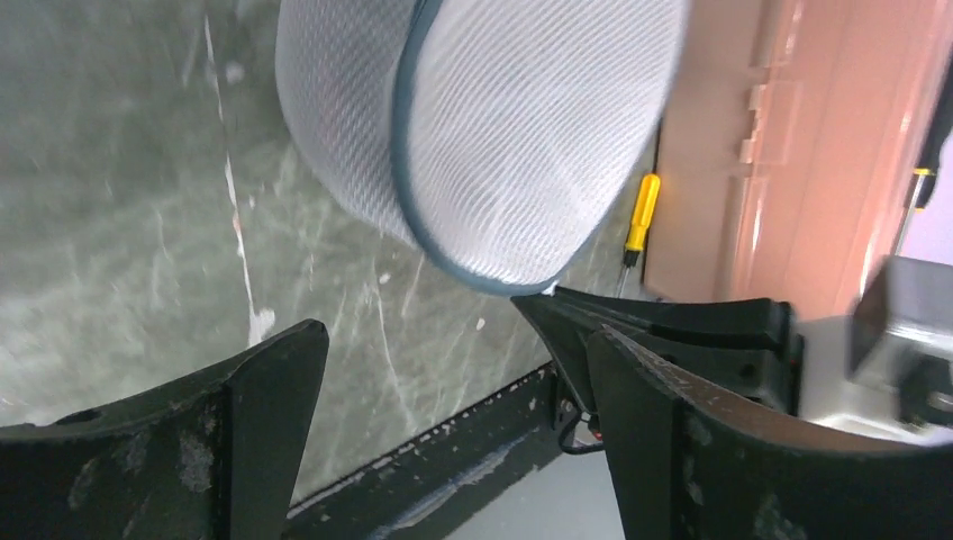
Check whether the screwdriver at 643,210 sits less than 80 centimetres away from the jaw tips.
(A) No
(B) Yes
B
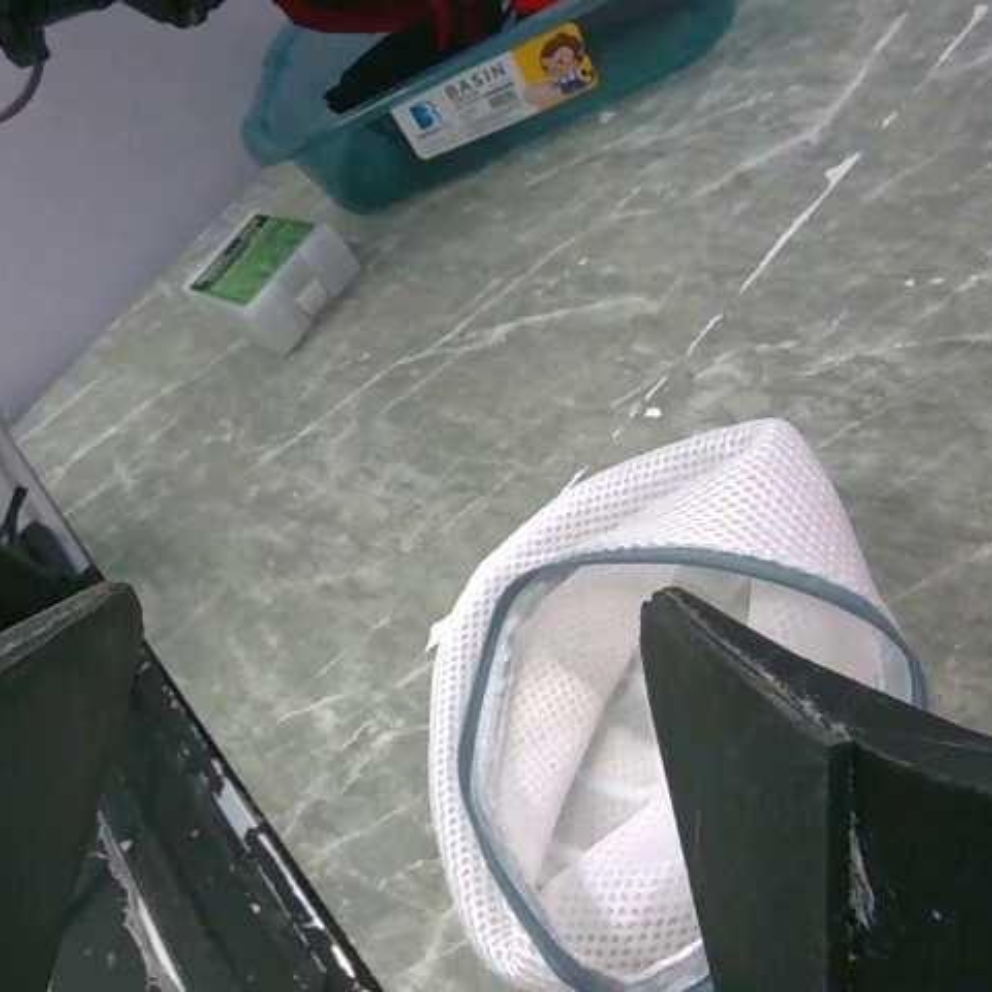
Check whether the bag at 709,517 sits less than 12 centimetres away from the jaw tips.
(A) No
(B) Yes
A
